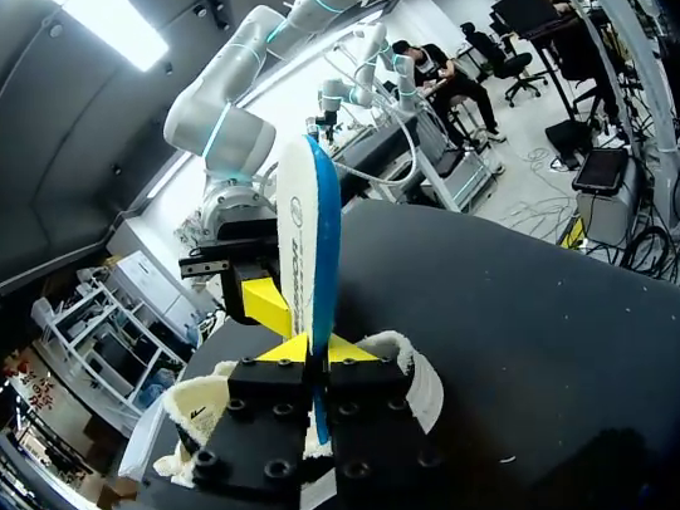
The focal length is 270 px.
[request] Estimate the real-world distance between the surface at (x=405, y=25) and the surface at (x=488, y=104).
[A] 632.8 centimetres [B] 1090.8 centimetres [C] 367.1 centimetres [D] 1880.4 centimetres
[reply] C
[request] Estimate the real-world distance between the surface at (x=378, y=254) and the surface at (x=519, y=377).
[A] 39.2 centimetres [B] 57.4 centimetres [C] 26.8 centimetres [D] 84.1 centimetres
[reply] C
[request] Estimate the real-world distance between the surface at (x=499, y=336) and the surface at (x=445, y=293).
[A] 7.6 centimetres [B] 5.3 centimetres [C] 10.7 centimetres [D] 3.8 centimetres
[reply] A
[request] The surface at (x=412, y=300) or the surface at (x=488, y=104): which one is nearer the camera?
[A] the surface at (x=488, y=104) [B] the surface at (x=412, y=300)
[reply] B
